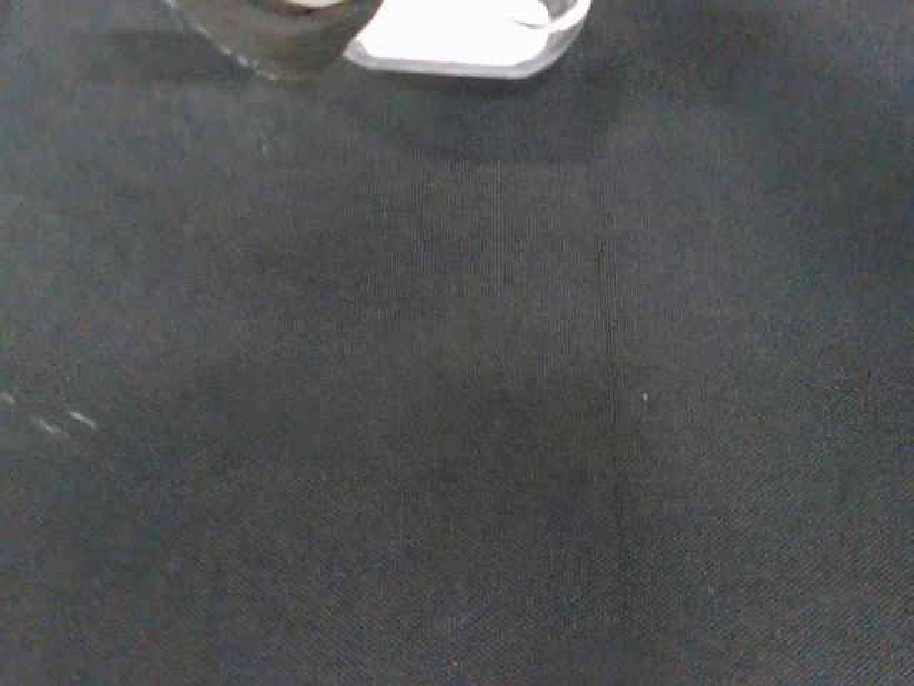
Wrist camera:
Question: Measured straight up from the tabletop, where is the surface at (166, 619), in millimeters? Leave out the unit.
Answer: 0

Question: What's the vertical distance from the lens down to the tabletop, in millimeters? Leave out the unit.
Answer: 157

